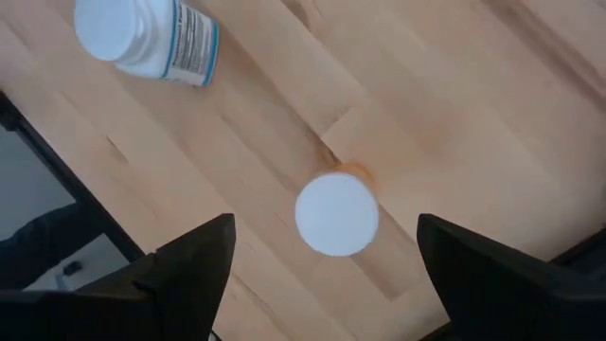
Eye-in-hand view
**Question:** After turning this image a quarter turn clockwise, is the white bottle near (x=152, y=36) above or below the white cap near (x=335, y=206)?
**Answer:** above

**Question:** If I poke the white bottle near (x=152, y=36) on its left side, will it slide toward the centre of the photo?
**Answer:** yes

